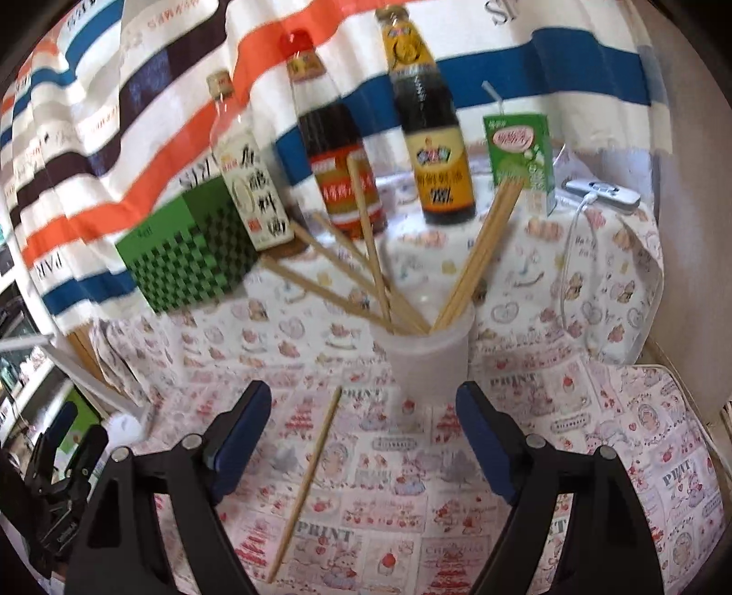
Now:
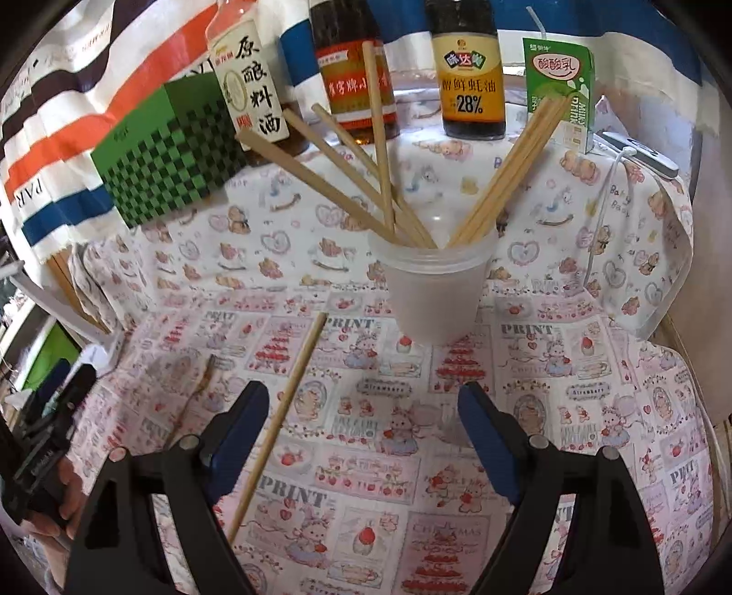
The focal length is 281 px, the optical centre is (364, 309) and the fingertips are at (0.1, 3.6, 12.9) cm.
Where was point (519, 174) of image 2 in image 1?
[489, 252]
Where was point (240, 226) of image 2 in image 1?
[259, 315]
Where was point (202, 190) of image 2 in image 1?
[224, 286]
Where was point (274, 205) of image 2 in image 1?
[288, 298]
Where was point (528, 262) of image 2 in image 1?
[510, 320]
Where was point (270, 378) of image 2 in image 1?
[298, 443]
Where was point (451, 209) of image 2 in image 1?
[435, 290]
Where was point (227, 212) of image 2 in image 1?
[247, 303]
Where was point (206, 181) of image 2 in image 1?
[227, 279]
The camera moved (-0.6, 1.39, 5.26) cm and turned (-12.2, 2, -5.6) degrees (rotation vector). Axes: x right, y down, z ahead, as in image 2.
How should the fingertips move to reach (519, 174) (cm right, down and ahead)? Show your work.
Same point in image 1: (489, 252)
Lens distortion: too large to triangulate
Depth ≈ 15.0 cm
Right of the camera ≈ 10.4 cm
Down from the camera ≈ -9.0 cm
From the fingertips = (right, down, depth) - fingertips = (10.4, -9.0, 15.0) - (0.1, 3.6, 12.9) = (10.3, -12.6, 2.1) cm
Between the fingers? no
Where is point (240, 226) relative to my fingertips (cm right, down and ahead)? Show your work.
Same point in image 1: (259, 315)
Lens distortion: too large to triangulate
Depth ≈ 27.8 cm
Right of the camera ≈ -13.6 cm
Down from the camera ≈ -9.1 cm
From the fingertips = (right, down, depth) - fingertips = (-13.6, -9.1, 27.8) - (0.1, 3.6, 12.9) = (-13.7, -12.7, 14.9) cm
Between the fingers? no
